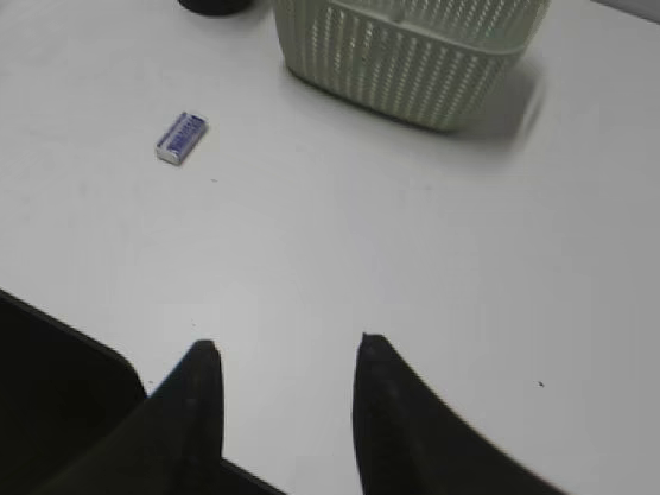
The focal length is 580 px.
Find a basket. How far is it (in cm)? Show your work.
Position in the image: (403, 54)
Opposite edges: (286, 65), (514, 65)
Span in the image = 514 − 286 = 228 px
Physical span ≈ 18.1 cm
Depth = focal length × physical span ÷ span in the image = 580 × 18.1 ÷ 228 = 46.0 cm
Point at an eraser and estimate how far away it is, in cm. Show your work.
Position in the image: (182, 135)
Opposite edges: (169, 129), (194, 149)
Span in the image = √((194 − 169)² + (149 − 129)²) = 32 px
Physical span ≈ 2.5 cm
Depth = focal length × physical span ÷ span in the image = 580 × 2.5 ÷ 32 = 45.3 cm
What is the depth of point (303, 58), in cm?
47.5
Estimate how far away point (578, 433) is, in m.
0.353
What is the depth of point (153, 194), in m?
0.431
